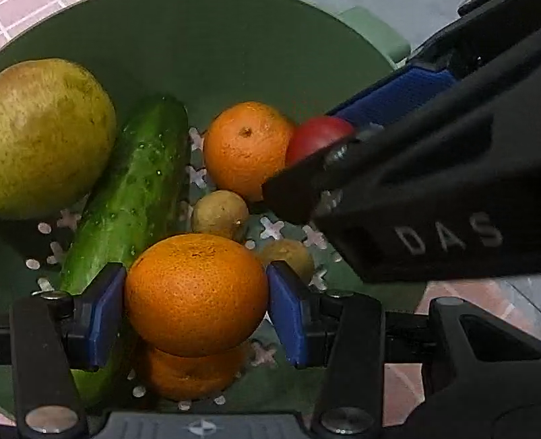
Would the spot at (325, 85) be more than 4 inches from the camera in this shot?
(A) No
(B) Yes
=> B
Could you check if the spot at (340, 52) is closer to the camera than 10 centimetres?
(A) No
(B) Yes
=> A
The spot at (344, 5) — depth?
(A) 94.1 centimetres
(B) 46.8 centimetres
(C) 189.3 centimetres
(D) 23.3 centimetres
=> A
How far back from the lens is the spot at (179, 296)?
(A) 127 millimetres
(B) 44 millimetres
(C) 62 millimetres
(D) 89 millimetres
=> A
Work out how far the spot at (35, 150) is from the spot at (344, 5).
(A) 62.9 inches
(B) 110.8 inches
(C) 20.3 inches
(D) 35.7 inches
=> D
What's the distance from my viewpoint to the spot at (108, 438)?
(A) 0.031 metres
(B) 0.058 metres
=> B
